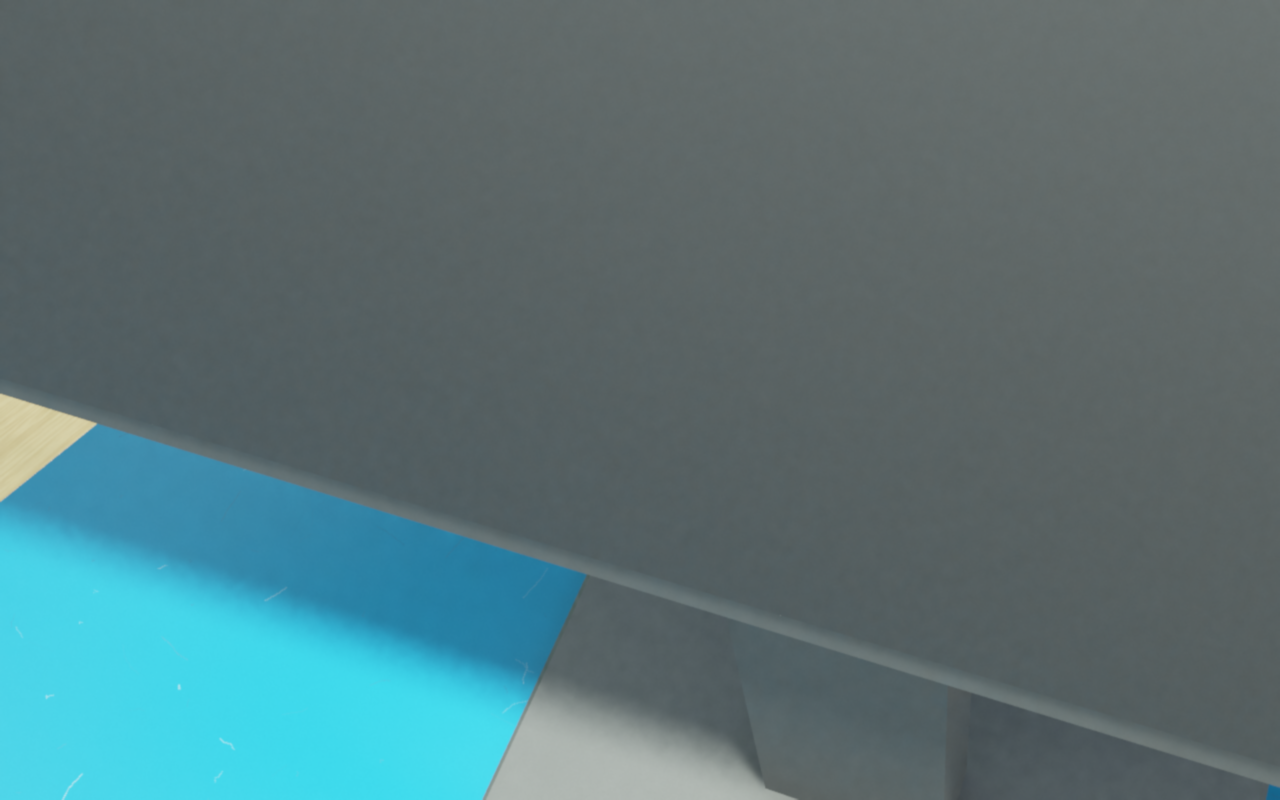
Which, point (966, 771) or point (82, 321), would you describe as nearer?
point (82, 321)

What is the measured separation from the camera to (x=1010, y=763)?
1.551 ft

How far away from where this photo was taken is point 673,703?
1.638ft

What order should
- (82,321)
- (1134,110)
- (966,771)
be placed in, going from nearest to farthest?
(1134,110) < (82,321) < (966,771)

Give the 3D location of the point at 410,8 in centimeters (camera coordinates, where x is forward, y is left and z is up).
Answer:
(22.3, 3.2, 5.5)

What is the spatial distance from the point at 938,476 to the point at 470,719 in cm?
28.3

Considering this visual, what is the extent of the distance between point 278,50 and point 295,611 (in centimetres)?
33.7

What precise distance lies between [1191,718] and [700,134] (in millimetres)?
166

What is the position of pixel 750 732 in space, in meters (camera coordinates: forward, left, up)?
(0.490, -0.034, -0.103)

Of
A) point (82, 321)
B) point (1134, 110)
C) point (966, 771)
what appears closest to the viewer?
point (1134, 110)

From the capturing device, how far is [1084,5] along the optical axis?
0.579 feet

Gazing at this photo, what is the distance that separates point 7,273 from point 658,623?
0.24 meters

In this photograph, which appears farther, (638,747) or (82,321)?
(638,747)

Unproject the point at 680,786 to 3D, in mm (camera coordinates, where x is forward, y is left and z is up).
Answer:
(484, -12, -118)

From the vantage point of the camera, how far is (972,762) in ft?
1.56

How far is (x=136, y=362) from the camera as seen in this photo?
1.215 ft

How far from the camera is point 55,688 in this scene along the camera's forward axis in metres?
0.55

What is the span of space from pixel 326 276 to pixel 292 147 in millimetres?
38

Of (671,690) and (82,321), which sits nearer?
(82,321)

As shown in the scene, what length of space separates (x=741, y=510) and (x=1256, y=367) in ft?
0.39

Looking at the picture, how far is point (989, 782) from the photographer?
47.1 cm

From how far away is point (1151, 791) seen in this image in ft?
1.52

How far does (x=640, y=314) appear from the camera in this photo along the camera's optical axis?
26.6 centimetres
